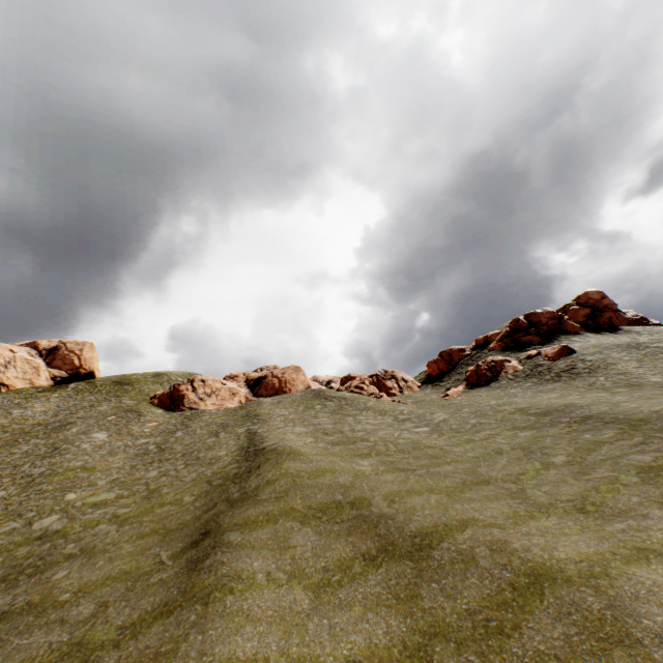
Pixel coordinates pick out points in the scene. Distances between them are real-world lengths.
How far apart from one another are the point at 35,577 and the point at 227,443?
15.0 metres

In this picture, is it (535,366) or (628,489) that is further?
(535,366)

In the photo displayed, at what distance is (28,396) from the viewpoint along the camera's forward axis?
54594 mm

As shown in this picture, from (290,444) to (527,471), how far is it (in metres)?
13.3

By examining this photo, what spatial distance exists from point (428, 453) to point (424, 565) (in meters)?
10.6

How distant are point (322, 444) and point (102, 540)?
497 inches

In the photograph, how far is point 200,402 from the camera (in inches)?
1962

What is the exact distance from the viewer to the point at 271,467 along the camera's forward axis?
18.3 metres

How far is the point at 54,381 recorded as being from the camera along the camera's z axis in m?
63.5

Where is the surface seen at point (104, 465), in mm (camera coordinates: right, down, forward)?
(-18928, 11167, 27594)

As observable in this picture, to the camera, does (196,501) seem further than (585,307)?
No

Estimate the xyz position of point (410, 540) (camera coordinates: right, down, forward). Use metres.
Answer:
(2.60, 6.84, 10.87)

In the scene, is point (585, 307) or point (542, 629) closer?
point (542, 629)

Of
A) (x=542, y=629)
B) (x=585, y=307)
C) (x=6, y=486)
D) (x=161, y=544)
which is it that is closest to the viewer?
(x=542, y=629)

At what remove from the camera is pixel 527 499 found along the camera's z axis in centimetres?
1259

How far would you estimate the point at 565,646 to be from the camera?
21.2ft

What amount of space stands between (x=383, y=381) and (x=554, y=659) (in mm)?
45353

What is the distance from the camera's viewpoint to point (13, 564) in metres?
15.1

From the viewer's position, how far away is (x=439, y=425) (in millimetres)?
26844

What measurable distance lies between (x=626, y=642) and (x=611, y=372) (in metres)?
29.4

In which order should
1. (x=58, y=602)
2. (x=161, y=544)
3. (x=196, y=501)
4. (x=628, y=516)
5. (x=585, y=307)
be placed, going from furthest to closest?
1. (x=585, y=307)
2. (x=196, y=501)
3. (x=161, y=544)
4. (x=58, y=602)
5. (x=628, y=516)

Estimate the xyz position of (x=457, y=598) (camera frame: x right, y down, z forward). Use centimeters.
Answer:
(315, 668, 830)

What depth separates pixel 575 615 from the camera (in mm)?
6980
